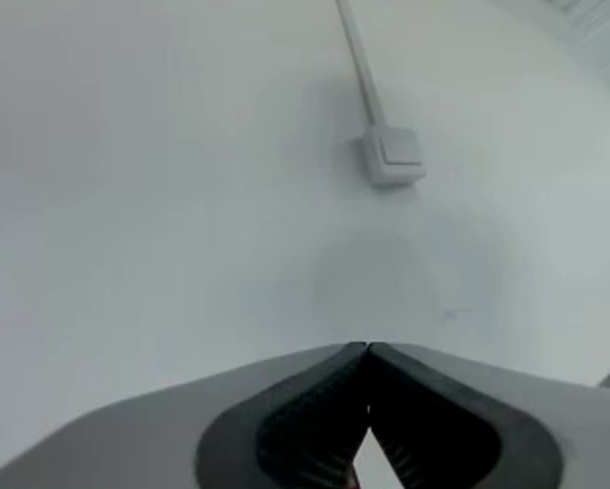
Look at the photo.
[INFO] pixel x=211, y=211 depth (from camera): 36.1 centimetres
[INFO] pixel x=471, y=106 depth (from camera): 54.9 centimetres
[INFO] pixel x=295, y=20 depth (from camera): 45.7 centimetres
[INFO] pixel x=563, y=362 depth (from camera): 48.2 centimetres
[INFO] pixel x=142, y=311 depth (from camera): 31.8 centimetres
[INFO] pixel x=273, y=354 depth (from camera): 34.7 centimetres
